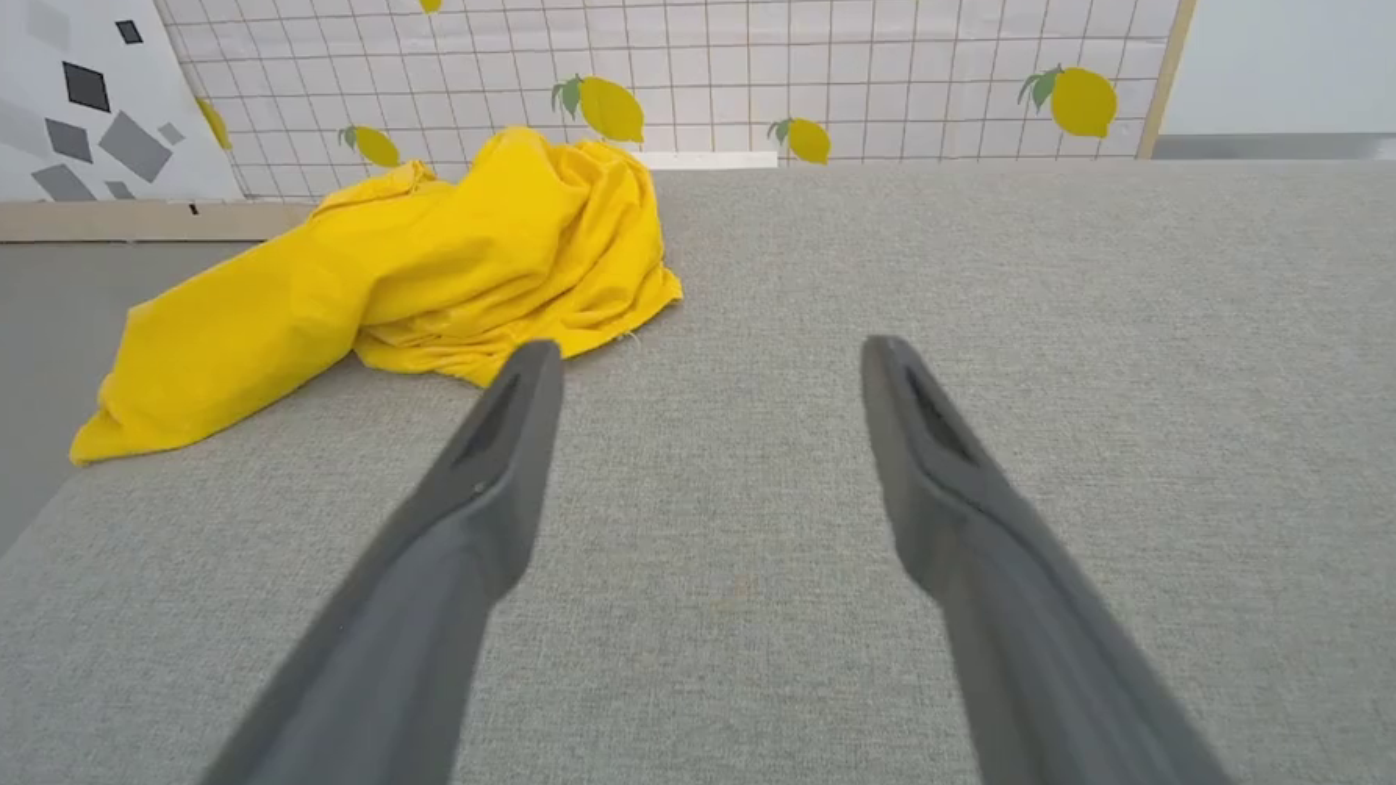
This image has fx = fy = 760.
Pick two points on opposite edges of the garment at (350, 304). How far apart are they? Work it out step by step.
Physical span ≈ 27.1 cm
Edges: (101, 386), (655, 205)
Span in the image = sqrt((655 - 101)^2 + (386 - 205)^2) = 583 px
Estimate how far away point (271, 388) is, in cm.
32.0
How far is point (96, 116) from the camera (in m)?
1.046
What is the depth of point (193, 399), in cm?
31.9
